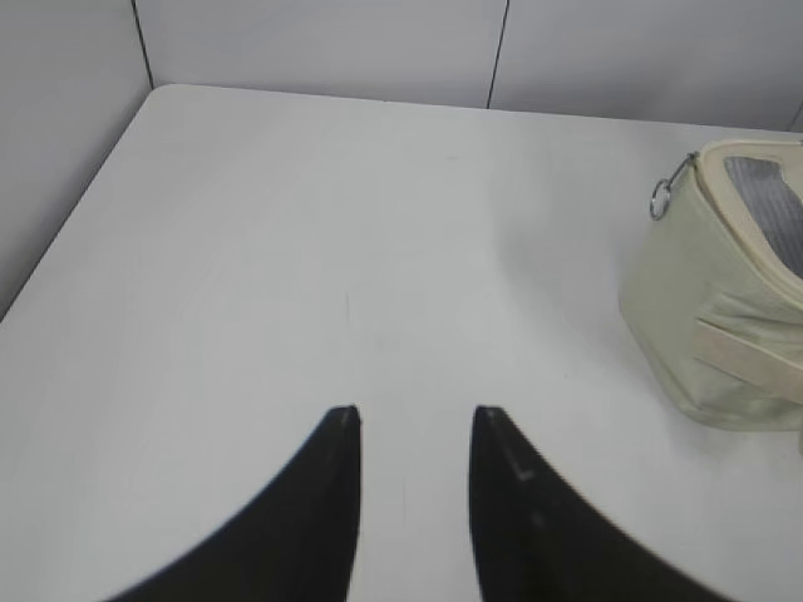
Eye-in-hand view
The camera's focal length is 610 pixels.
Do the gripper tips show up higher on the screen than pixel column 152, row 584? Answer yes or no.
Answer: Yes.
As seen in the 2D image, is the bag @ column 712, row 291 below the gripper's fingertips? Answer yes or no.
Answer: No.
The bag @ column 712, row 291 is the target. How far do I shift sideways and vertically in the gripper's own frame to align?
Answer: Move 15.9cm right and 4.6cm down.
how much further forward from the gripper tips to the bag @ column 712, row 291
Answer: Looks like 20.5cm.
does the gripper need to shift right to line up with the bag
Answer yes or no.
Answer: yes
